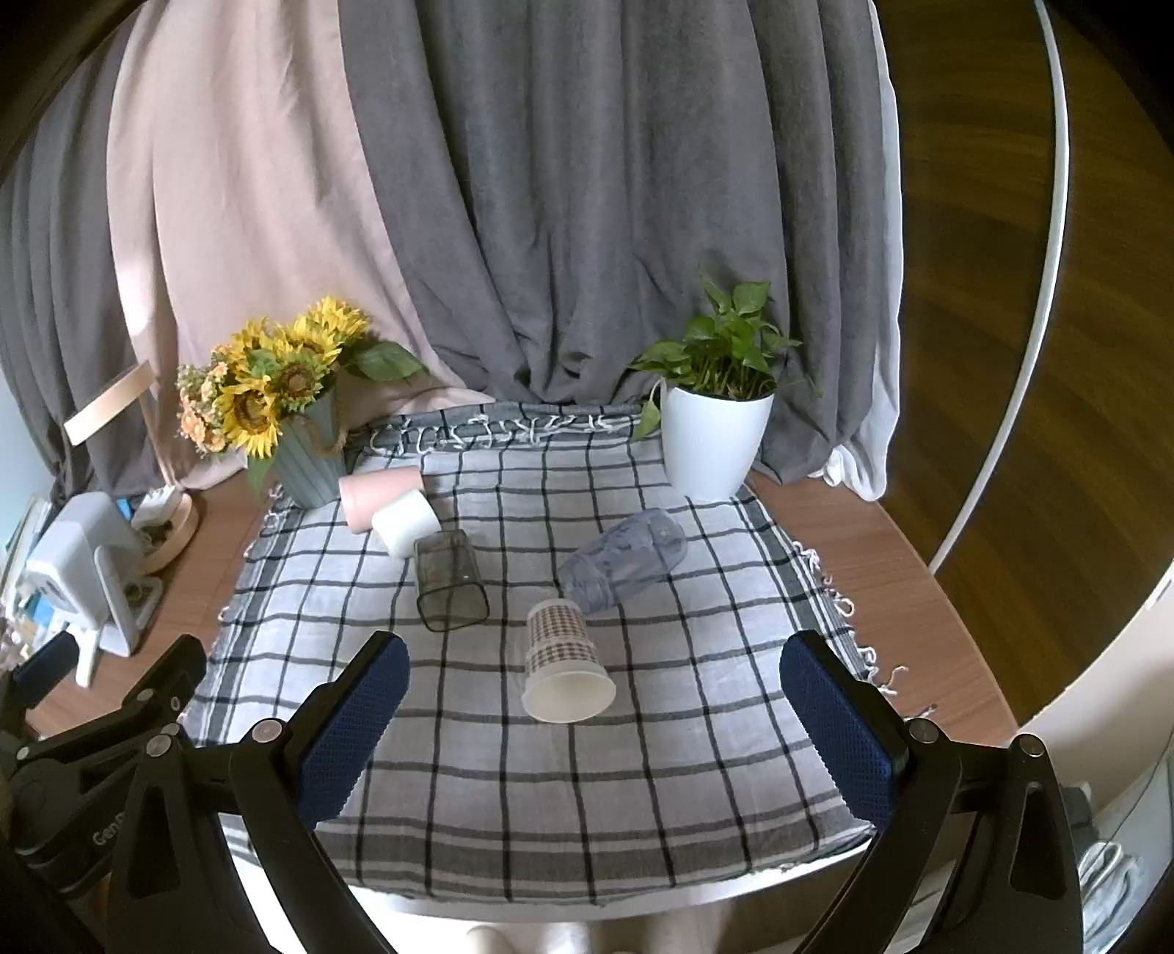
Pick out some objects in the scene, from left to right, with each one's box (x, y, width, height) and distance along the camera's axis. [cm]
sunflower bouquet vase: [177, 297, 246, 212]; 37.5 cm
plaid tablecloth: [186, 404, 682, 499]; 31.3 cm
pink cup: [339, 466, 84, 68]; 49.2 cm
white cup: [371, 489, 70, 69]; 47.2 cm
dark transparent cup: [414, 530, 75, 102]; 45.4 cm
checkered paper cup: [522, 599, 94, 125]; 32.0 cm
white potted plant: [630, 269, 171, 231]; 47.1 cm

